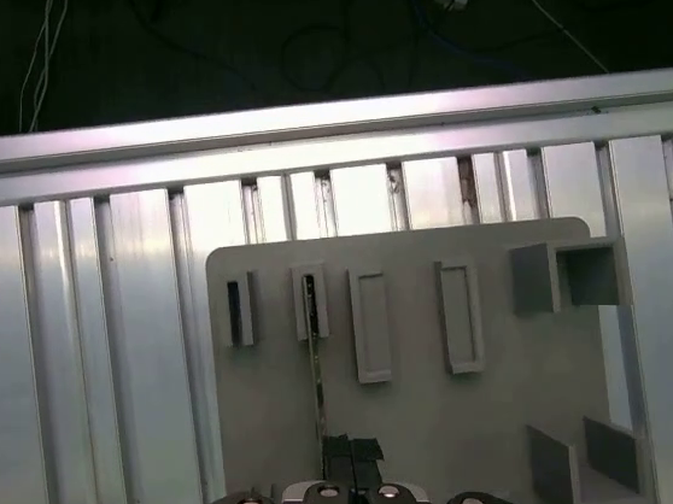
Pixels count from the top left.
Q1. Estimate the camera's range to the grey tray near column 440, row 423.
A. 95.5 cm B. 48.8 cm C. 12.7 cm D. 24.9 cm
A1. D

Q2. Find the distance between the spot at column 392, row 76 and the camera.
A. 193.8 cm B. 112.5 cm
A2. B

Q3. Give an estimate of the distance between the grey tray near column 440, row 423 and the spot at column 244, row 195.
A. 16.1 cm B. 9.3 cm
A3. A

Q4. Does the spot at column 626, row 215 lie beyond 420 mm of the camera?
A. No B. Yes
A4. A

